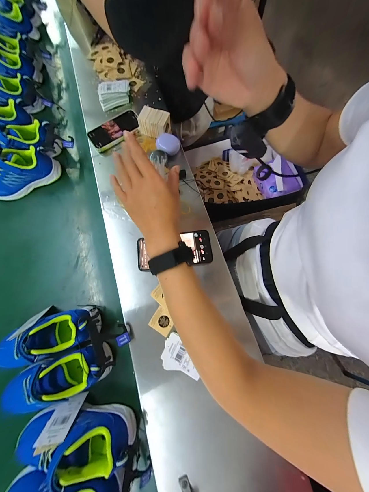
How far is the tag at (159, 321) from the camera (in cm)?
34.6
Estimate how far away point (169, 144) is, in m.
0.426
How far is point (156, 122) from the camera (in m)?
0.423
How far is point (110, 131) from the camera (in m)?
0.465
